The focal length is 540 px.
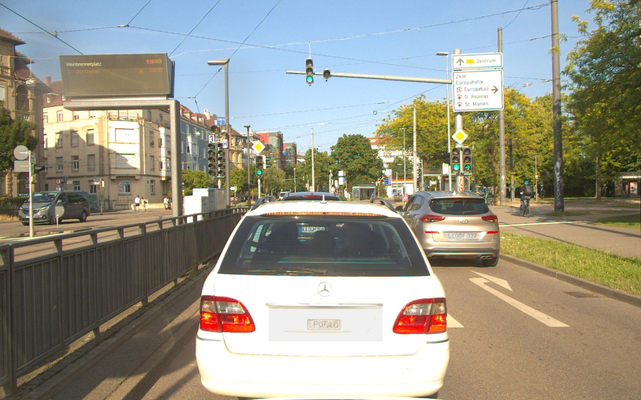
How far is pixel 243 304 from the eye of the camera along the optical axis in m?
3.32

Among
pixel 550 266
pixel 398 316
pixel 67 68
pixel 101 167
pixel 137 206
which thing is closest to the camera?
pixel 398 316

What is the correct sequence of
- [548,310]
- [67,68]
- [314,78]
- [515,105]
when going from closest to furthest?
[548,310], [67,68], [314,78], [515,105]

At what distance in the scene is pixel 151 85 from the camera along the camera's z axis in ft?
27.6

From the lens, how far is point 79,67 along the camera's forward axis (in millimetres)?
8323

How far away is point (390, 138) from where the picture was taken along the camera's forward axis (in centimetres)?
7003

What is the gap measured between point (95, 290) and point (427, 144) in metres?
68.1

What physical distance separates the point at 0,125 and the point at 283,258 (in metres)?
44.4

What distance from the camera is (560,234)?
17118 mm

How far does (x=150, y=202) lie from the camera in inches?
3042

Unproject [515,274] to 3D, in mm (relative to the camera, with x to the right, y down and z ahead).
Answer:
(3781, 1483, 10745)

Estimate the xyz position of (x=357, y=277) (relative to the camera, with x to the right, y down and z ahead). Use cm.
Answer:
(19, 47, 328)

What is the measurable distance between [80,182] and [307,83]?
65.5 meters

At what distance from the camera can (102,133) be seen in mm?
73167

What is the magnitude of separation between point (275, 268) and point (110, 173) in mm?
75771

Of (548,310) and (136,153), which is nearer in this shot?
(548,310)

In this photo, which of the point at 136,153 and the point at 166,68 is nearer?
the point at 166,68

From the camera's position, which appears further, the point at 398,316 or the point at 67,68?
the point at 67,68

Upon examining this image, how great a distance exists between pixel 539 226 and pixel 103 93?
17424mm

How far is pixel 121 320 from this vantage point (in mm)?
5672

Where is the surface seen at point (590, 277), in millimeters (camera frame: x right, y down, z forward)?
(4690, 1368, 9560)

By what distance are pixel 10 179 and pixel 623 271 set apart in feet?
175

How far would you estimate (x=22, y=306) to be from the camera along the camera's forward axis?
362cm
